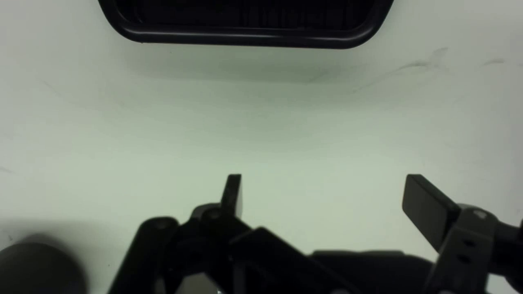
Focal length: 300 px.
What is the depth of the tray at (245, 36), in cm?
25.3
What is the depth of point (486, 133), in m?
0.29
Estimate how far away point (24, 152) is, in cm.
31.1
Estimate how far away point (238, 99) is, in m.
0.29
